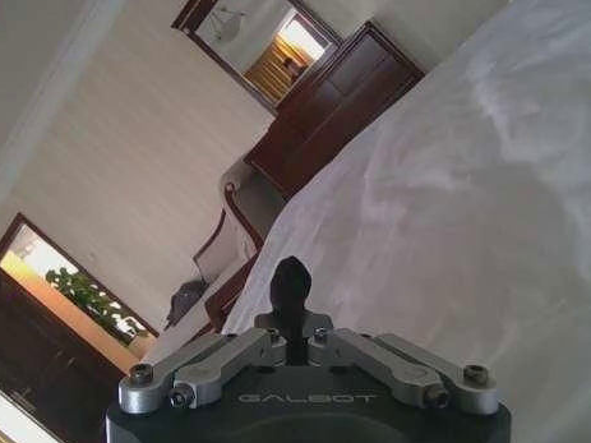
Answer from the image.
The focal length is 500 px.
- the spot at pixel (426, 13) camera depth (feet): 10.4
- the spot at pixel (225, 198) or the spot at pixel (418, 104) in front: spot at pixel (418, 104)
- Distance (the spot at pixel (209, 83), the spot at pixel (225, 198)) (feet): 3.3
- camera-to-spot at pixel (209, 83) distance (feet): 11.9
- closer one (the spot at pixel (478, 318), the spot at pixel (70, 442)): spot at pixel (478, 318)
